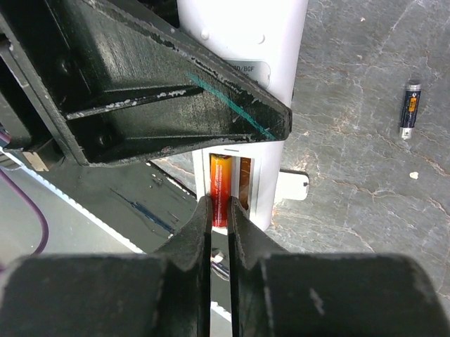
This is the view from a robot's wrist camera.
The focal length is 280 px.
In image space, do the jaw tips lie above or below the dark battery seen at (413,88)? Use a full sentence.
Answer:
In the image, the jaw tips are below the dark battery seen at (413,88).
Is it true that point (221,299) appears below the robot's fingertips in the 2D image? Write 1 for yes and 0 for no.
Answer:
1.
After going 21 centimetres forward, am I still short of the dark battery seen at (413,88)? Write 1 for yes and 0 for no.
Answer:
0
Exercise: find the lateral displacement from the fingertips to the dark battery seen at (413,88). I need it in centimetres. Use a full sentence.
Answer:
The sideways correction needed to align the end effector with the dark battery seen at (413,88) is 14.7 centimetres to the right.
